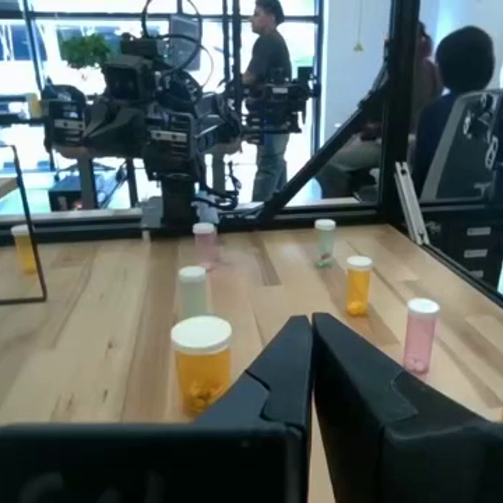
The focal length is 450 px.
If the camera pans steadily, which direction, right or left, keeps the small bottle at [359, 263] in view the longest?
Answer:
Right.
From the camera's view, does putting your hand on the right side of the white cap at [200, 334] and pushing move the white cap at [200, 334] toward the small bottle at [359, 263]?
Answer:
No.
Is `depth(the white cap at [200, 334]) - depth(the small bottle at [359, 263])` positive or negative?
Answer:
Negative.
